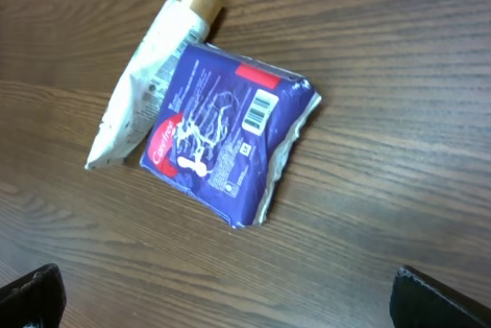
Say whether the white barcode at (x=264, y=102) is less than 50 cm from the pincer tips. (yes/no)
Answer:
Yes.
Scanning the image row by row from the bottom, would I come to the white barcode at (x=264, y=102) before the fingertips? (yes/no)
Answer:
No.
